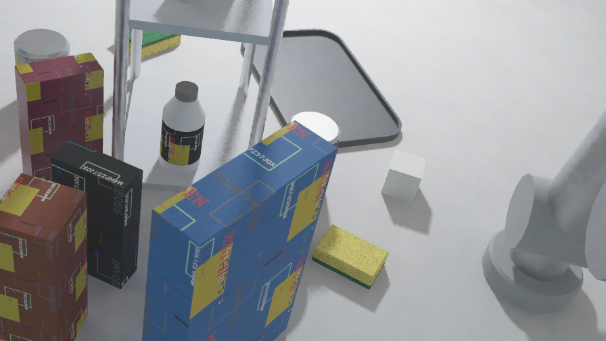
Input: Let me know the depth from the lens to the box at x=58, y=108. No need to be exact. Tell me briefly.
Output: 89 centimetres, roughly.
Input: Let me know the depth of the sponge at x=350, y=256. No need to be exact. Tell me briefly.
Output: 96 centimetres, roughly.
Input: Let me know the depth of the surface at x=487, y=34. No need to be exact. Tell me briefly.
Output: 154 centimetres, roughly.
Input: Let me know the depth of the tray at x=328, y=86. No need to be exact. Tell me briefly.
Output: 128 centimetres, roughly.
